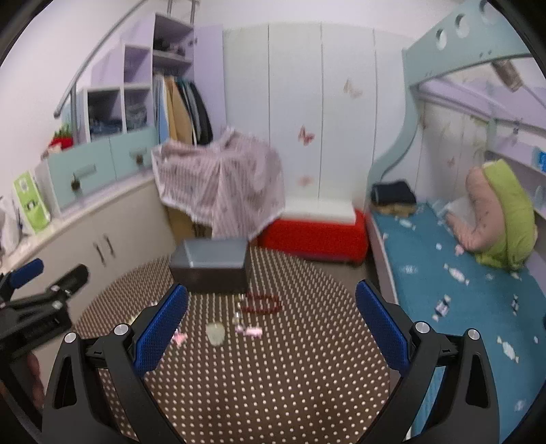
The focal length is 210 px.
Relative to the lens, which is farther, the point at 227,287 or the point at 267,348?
the point at 227,287

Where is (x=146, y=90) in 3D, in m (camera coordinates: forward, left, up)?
(0.972, 0.787, 0.877)

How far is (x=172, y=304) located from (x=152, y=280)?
39.3cm

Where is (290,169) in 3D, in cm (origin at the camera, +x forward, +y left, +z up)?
(163.0, -16.9, 45.7)

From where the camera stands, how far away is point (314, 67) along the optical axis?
3.917 feet

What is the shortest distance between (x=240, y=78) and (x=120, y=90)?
3.060 ft

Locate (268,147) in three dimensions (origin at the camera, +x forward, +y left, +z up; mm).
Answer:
(1407, 6, 560)

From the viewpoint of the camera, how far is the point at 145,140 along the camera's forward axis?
3.401 feet

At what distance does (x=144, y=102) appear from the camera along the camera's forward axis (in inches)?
40.03

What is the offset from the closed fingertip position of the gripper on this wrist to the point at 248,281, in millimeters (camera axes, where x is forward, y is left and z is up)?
(259, 40, -65)

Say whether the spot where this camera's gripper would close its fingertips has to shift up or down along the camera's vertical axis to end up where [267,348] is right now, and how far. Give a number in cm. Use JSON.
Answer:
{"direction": "down", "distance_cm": 14.1}

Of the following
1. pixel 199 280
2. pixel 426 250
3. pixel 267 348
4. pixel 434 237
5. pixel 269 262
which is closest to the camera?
pixel 267 348

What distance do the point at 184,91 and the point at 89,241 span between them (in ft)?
3.850

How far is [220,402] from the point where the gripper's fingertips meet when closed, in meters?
0.207

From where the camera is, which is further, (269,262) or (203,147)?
(203,147)

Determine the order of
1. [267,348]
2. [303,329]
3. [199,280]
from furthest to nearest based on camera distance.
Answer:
[199,280]
[303,329]
[267,348]

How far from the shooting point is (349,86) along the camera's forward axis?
3.931 feet

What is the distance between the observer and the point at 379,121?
4.124 feet

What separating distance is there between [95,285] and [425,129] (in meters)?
2.284

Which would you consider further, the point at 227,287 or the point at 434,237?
the point at 434,237

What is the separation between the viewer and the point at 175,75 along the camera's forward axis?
4.324 ft

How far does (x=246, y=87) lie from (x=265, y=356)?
1701mm

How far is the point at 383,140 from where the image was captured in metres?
1.315

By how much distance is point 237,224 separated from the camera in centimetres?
107.4

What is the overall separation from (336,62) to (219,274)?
1.602 m

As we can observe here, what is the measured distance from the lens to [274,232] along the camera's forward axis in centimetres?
149.6

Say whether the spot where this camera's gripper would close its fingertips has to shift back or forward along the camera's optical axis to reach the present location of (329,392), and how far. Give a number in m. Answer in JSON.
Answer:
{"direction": "forward", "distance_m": 0.075}
